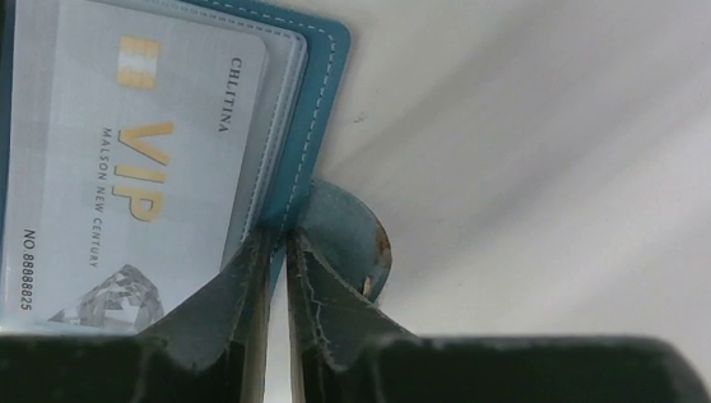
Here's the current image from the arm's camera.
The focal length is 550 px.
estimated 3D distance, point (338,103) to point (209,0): 41mm.
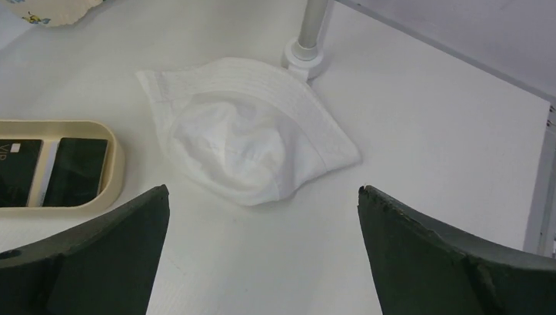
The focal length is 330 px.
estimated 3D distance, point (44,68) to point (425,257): 504mm.
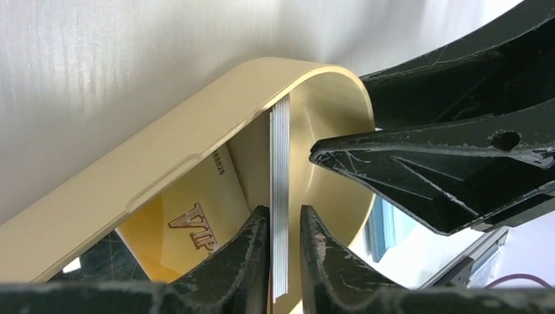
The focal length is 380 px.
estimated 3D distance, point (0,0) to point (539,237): 791mm.
